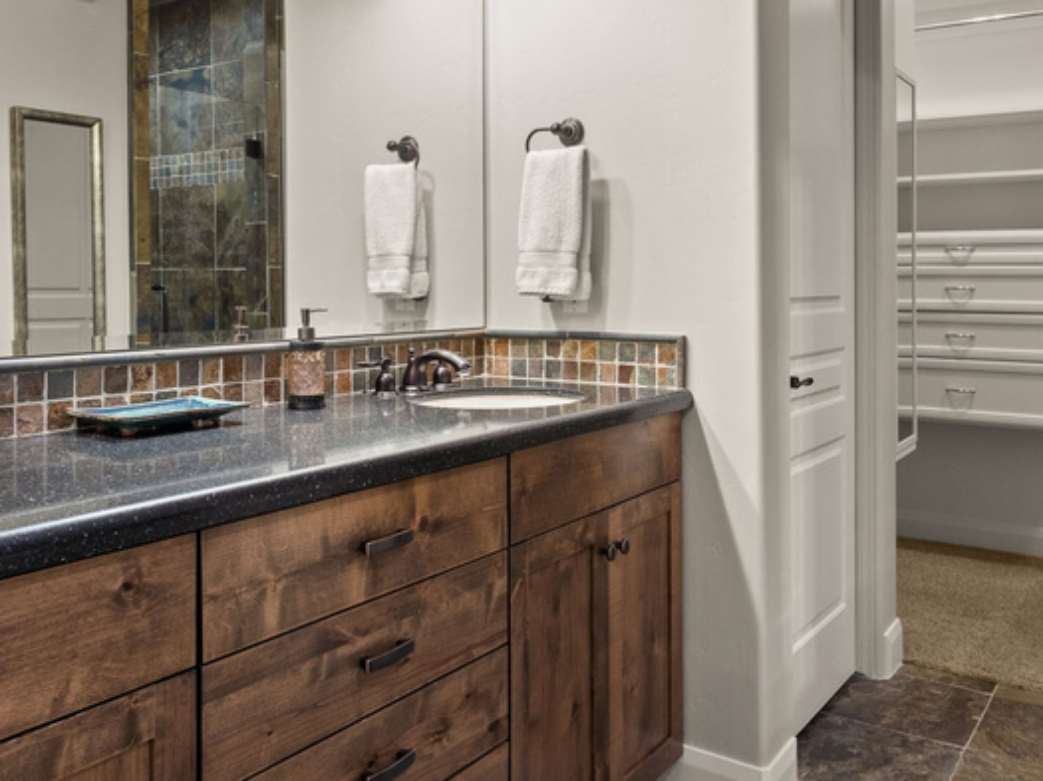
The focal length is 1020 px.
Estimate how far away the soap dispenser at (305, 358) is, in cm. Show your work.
Edge pixels: (306, 307), (306, 409)
Real size ~ 20.5 cm
Size in the image = 409 - 307 = 102 px
Distance = focal length * real size / size in the image = 1020 * 20.5 / 102 = 205.0 cm
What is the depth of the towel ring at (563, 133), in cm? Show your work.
Edge pixels: (524, 138), (585, 132)
Real size ~ 14.5 cm
Size in the image = sqrt((585 - 524)**2 + (138 - 132)**2) = 61 px
Distance = focal length * real size / size in the image = 1020 * 14.5 / 61 = 242.5 cm
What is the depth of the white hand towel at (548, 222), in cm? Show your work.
Edge pixels: (553, 147), (552, 299)
Real size ~ 35.6 cm
Size in the image = sqrt((553 - 552)**2 + (299 - 147)**2) = 152 px
Distance = focal length * real size / size in the image = 1020 * 35.6 / 152 = 238.9 cm
